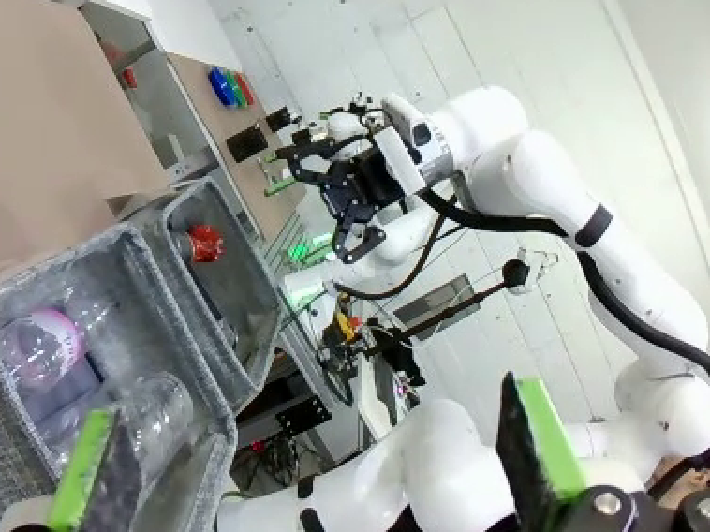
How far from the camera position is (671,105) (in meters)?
3.158

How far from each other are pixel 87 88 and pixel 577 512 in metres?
0.880

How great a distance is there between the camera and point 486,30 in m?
3.285

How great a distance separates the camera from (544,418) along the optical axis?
123mm

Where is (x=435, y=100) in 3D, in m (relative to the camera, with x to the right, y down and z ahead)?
(0.420, -0.840, 3.390)

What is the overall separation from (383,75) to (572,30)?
102.1cm

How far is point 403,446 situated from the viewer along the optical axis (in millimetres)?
874

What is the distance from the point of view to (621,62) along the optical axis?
326.2 cm

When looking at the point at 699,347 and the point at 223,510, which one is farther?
the point at 223,510

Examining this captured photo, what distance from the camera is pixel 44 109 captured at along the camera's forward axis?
0.696 m

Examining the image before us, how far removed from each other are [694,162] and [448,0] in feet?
4.970

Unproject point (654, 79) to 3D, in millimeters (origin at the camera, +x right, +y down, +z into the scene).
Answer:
(1563, -931, 3193)

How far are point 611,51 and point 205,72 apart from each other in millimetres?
2225

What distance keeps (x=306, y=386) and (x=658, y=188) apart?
2.370 metres

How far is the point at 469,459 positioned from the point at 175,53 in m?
1.518

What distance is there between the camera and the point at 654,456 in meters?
0.785

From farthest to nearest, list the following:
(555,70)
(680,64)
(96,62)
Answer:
(555,70), (680,64), (96,62)

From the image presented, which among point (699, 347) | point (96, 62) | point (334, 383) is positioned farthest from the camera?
point (334, 383)

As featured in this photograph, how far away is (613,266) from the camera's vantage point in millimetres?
770

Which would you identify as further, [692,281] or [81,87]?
[692,281]

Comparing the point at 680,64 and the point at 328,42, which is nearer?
the point at 680,64

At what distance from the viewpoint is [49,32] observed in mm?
788

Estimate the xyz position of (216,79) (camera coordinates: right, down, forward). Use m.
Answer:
(-0.452, -0.615, 2.152)
